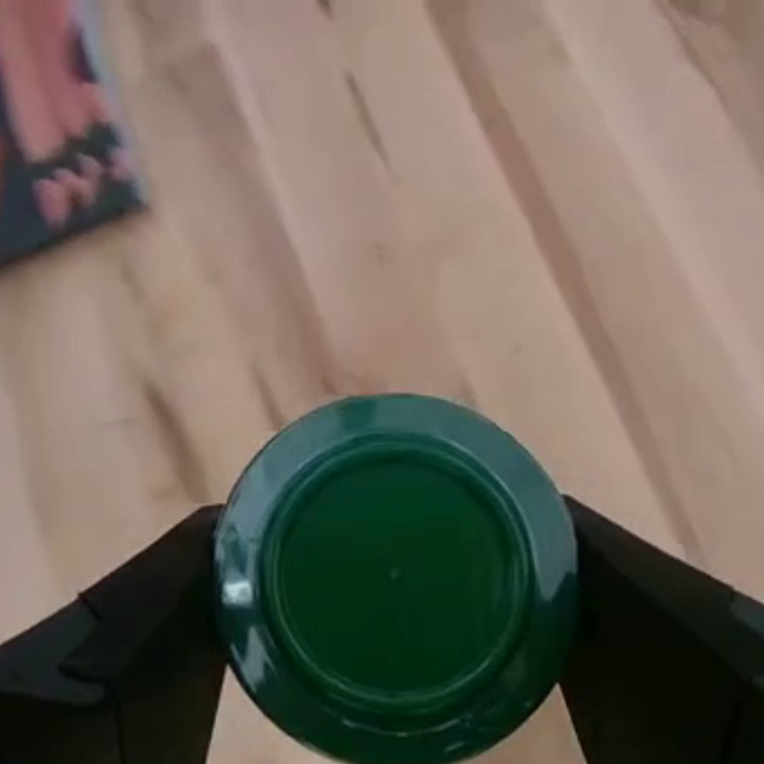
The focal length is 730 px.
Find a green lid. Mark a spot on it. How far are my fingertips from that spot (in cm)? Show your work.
Where the fingertips would meet: at (390, 539), depth ≈ 11.0 cm
Green lid: at (398, 547), depth ≈ 8.5 cm
Forward = object depth − fingertip depth = 8.5 − 11.0 = -2.5 cm
Right of the fingertips ≈ -0.1 cm
Down from the fingertips ≈ -0.3 cm
Distance = √(forward² + right² + down²) = √((-2.5)² + (-0.1)² + (-0.3)²) = 2.5 cm
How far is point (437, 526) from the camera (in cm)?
8.5
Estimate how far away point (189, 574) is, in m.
0.080
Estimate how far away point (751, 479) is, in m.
0.245
